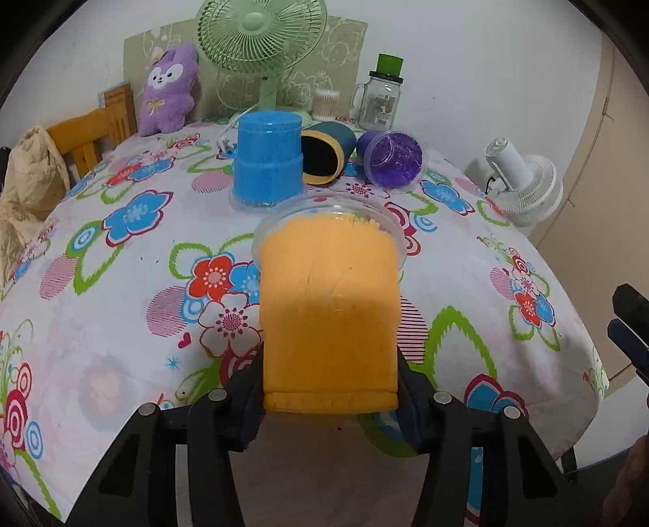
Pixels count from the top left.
The dark teal cup located at (x=324, y=156) lies at roughly 247 mm from the camera.
The spot at (x=146, y=274) lies at roughly 150 mm from the camera.
The orange cup located at (x=328, y=312) lies at roughly 82 mm from the camera.
The spot at (x=276, y=315) lies at roughly 87 mm from the camera.
The purple cup located at (x=391, y=158) lies at roughly 289 mm from the camera.
The spot at (x=458, y=239) lies at roughly 230 mm from the camera.
The blue cup located at (x=268, y=161) lies at roughly 179 mm from the camera.
From where the picture was taken, the spot at (x=229, y=209) is about 209 mm away.
